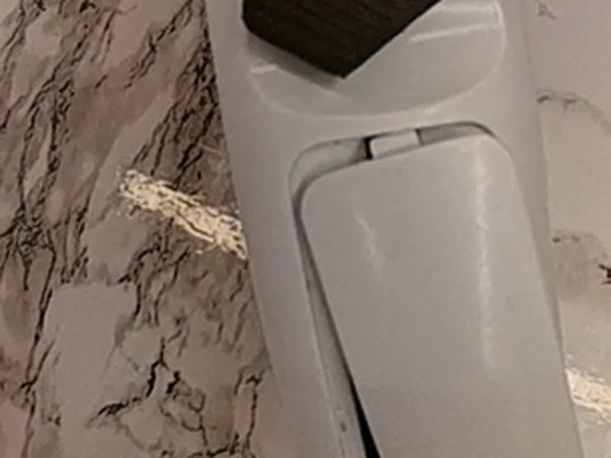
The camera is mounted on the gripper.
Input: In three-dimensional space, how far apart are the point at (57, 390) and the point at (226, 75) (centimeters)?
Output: About 14.3 centimeters.
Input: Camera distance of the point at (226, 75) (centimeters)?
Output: 8.9 centimeters.
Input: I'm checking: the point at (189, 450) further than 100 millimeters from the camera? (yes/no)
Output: Yes.
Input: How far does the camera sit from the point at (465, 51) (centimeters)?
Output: Its depth is about 8.2 centimeters.
